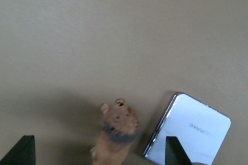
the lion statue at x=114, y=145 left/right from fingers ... 1.0 centimeters right
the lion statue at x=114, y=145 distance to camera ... 19.5 centimeters
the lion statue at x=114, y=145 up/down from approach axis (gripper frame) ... 1.8 centimeters down
